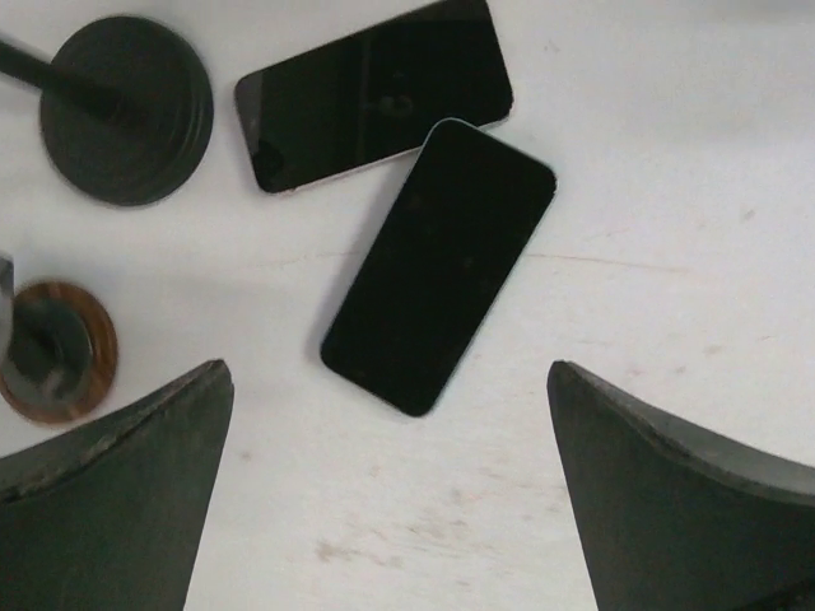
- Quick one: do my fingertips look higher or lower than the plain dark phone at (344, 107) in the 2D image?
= lower
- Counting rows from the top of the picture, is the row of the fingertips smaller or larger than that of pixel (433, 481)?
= smaller
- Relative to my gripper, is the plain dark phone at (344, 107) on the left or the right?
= left
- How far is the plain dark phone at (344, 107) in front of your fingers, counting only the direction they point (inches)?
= 7.4
